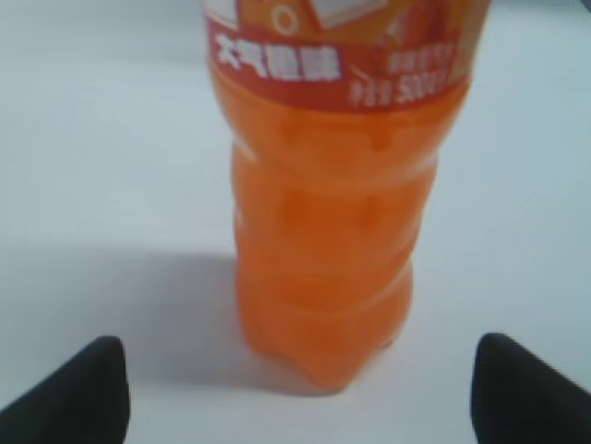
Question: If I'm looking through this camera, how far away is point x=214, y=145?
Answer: 259 millimeters

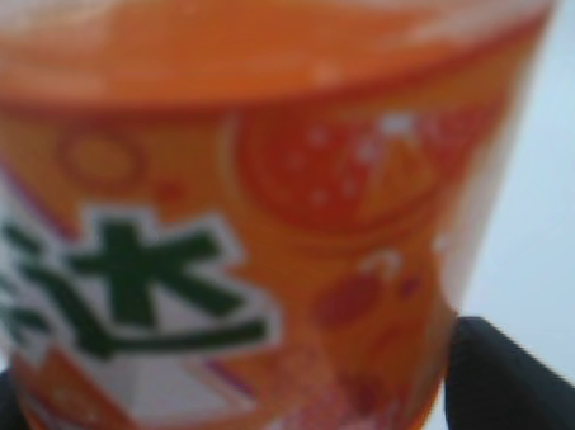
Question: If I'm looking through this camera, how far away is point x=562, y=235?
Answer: 240 millimeters

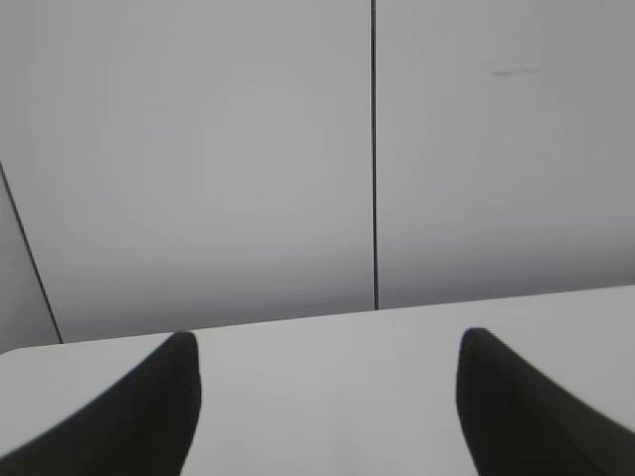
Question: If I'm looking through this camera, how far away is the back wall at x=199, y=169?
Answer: 491 millimeters

